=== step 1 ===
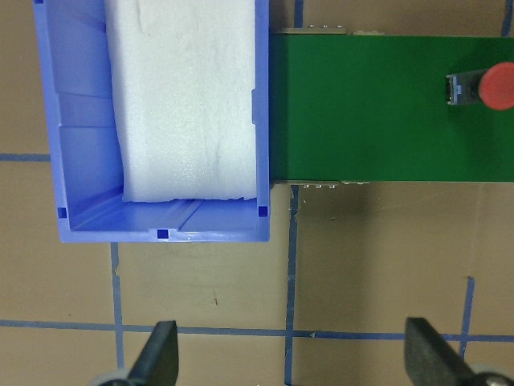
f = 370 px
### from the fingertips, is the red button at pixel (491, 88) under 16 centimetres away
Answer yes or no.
no

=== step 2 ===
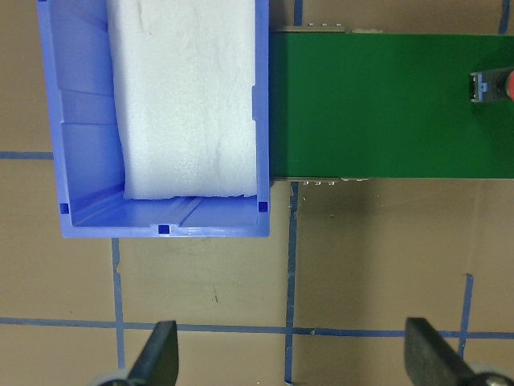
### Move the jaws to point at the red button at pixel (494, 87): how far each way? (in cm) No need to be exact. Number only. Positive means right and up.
21, 14

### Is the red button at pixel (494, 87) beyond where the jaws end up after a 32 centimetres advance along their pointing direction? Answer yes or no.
no

